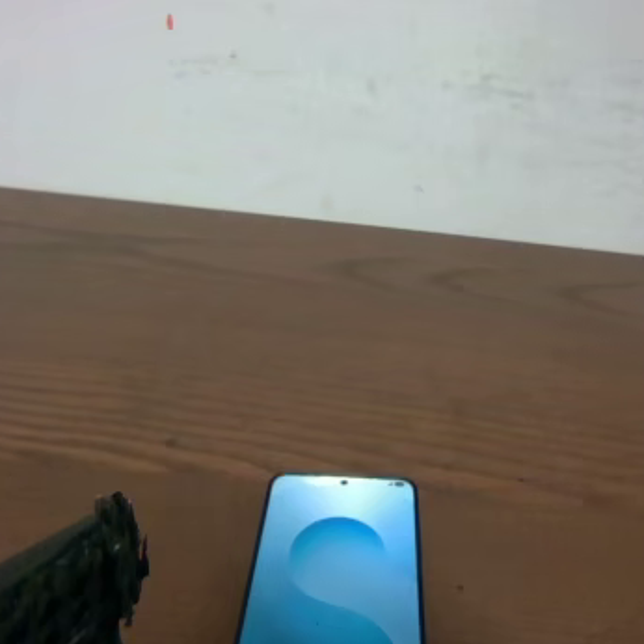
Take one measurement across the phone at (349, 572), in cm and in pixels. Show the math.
True size ≈ 7.3 cm
Opposite edges: (252, 572), (419, 572)
Apparent size = 419 − 252 = 167 px
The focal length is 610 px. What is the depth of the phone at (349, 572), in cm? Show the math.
Depth = focal length × true size / apparent size = 610 × 7.3 / 167 = 26.7 cm
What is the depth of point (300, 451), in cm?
33.5
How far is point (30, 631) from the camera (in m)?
0.071
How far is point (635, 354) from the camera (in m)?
0.461
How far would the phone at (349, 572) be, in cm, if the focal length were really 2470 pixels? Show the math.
Depth = focal length × true size / apparent size = 2470 × 7.3 / 167 = 108.0 cm
